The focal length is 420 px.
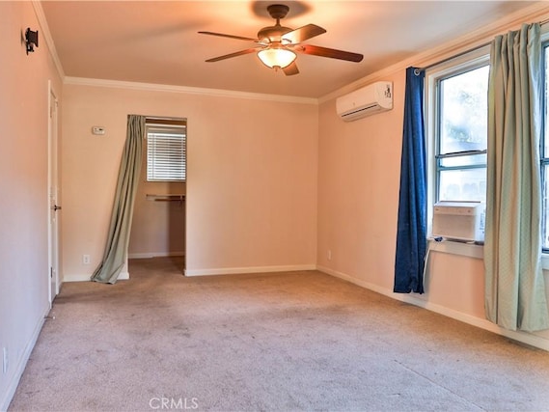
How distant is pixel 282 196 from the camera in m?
6.07

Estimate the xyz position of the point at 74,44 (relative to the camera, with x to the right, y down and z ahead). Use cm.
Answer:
(-185, -149, 393)

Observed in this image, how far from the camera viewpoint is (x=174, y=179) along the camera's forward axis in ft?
24.7

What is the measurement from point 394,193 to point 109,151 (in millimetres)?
3482

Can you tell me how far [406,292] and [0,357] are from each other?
3288 millimetres

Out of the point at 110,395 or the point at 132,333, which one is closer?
the point at 110,395

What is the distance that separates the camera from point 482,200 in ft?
11.6

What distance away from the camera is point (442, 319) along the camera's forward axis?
12.1ft

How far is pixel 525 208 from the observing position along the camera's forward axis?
293 centimetres

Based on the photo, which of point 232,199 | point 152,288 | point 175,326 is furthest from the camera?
point 232,199

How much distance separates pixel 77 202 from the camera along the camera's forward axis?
5.21 m

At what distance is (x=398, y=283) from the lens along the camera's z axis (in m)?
4.12

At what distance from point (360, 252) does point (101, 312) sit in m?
2.90

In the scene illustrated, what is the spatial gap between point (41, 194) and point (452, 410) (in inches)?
126

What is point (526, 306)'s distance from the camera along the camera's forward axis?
9.58ft

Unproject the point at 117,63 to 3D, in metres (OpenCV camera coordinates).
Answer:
(-1.66, -1.51, 4.48)

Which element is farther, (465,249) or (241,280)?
(241,280)

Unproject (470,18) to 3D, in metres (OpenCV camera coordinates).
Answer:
(1.51, -1.45, 3.24)

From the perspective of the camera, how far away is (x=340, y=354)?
9.47 feet

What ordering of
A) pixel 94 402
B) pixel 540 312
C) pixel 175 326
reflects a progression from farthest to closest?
pixel 175 326, pixel 540 312, pixel 94 402

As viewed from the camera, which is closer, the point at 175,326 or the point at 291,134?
the point at 175,326

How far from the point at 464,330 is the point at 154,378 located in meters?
2.41

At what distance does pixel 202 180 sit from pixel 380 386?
12.7 ft
